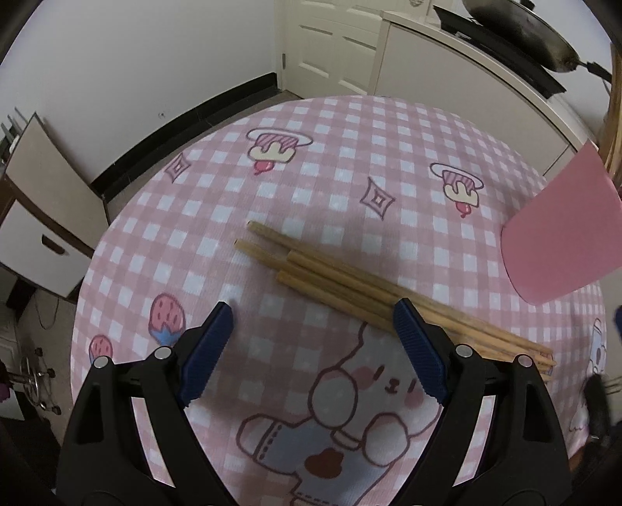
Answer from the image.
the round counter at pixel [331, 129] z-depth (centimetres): 18.5
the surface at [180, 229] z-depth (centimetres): 13.9
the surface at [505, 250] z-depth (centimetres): 13.8
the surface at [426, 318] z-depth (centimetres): 12.0
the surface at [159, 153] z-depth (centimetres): 110.4
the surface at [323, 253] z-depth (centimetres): 13.7
